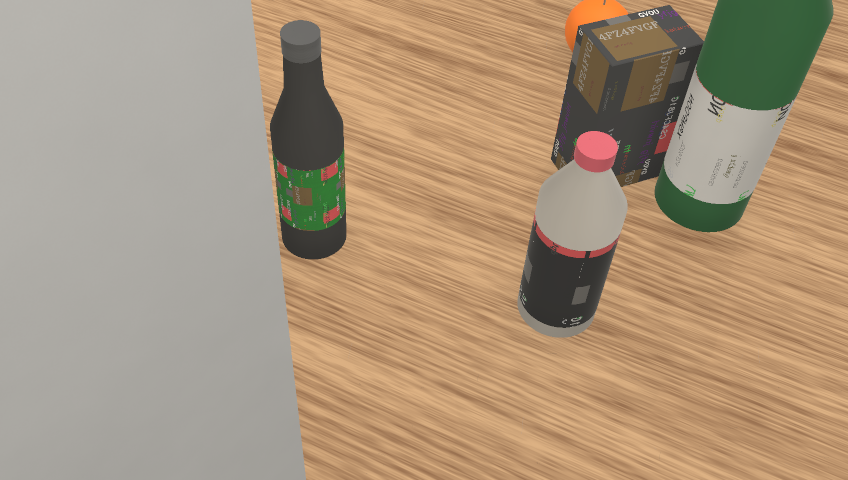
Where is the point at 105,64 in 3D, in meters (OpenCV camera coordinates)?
(-0.106, -0.058, 0.310)

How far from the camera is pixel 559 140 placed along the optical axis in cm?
91.7

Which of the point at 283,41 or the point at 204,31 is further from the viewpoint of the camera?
the point at 283,41

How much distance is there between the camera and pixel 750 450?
743 mm

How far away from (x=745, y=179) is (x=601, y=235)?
213mm

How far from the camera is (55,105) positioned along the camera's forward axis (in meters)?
0.304

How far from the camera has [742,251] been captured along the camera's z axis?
87.9cm

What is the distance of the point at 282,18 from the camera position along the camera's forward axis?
1.080 m

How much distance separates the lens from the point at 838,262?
2.872 feet

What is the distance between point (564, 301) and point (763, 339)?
0.626 ft

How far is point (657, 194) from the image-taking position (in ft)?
2.993

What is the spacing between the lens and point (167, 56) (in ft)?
1.075

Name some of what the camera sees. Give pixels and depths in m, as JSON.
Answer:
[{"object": "box", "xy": [628, 88], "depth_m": 0.817}]

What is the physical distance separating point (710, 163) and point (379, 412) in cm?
36.6

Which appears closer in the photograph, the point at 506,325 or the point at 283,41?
the point at 283,41

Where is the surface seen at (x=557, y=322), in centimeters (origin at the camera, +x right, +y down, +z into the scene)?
(11.3, 7.0, 78.9)

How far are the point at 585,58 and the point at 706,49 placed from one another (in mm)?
104

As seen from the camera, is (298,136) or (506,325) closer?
(298,136)
